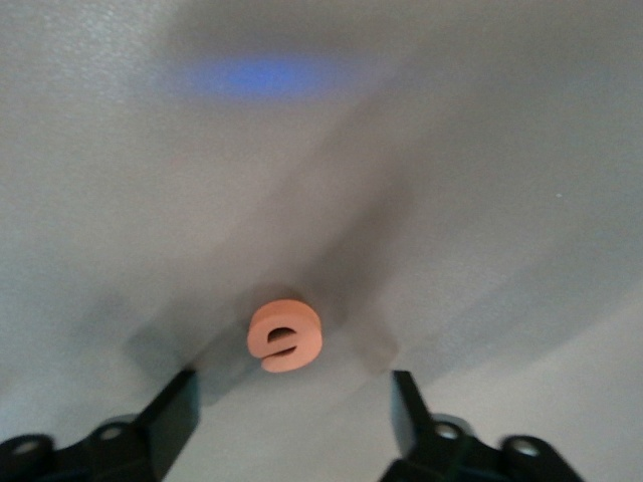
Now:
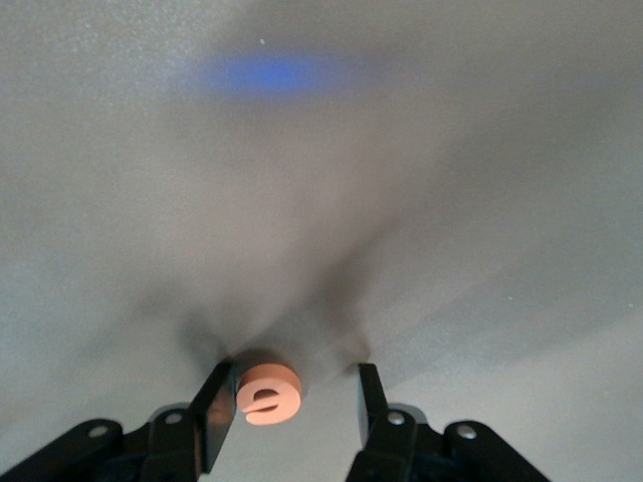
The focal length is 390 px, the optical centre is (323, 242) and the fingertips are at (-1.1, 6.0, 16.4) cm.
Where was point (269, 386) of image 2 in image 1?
[285, 323]
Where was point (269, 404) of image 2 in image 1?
[287, 345]
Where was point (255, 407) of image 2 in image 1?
[270, 350]
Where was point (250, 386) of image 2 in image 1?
[262, 325]
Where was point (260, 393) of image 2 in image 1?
[275, 332]
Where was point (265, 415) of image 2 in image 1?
[283, 359]
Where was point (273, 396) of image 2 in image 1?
[290, 336]
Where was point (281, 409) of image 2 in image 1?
[301, 351]
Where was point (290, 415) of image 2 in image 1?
[312, 357]
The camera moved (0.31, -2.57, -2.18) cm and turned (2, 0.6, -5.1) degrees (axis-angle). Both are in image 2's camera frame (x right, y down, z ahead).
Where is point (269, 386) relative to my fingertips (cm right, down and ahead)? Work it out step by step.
Match in image 1: (285, 323)
Lens distortion: small
Corrected for the turn = (285, 323) rotated by (-2, -0.6, 5.1) degrees = (273, 333)
Parallax in y = 333 − 386 = -53 px
Pixels from centre = 333 − 242 = 91 px
Depth = (focal length × move down − pixels from centre × move ahead) ÷ parallax = (390 × (-2.57) − 91 × (-2.18)) ÷ (-53) = (-1002.3 − (-198.38)) ÷ (-53) = -803.92 ÷ (-53) = 15.2 cm
Right of the camera = (x − centre x) × depth ÷ focal length = (269 − 323) × 15.2 ÷ 390 = -2.1 cm
Down from the camera = (y − centre y) × depth ÷ focal length = (386 − 242) × 15.2 ÷ 390 = 5.6 cm
From the fingertips = (right, down, depth) − fingertips = (-2.1, 5.6, 15.2) − (-1.1, 6.0, 16.4) = (-1.0, -0.4, -1.2) cm
If I closed now, would that point be between the fingertips? yes
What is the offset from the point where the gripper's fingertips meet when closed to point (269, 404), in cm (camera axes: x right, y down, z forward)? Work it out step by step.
Match in image 1: (287, 345)
Lens distortion: small
Corrected for the turn = (287, 345) rotated by (-2, -0.6, 5.1) degrees = (273, 356)
Parallax in y = 356 − 404 = -48 px
Pixels from centre = 356 − 242 = 114 px
Depth = (focal length × move down − pixels from centre × move ahead) ÷ parallax = (390 × (-2.57) − 114 × (-2.18)) ÷ (-48) = (-1002.3 − (-248.52)) ÷ (-48) = -753.78 ÷ (-48) = 15.7 cm
Right of the camera = (x − centre x) × depth ÷ focal length = (269 − 323) × 15.7 ÷ 390 = -2.2 cm
Down from the camera = (y − centre y) × depth ÷ focal length = (404 − 242) × 15.7 ÷ 390 = 6.5 cm
From the fingertips = (right, down, depth) − fingertips = (-2.2, 6.5, 15.7) − (-1.1, 6.0, 16.4) = (-1.1, 0.5, -0.7) cm
If I closed now, would that point be between the fingertips? yes
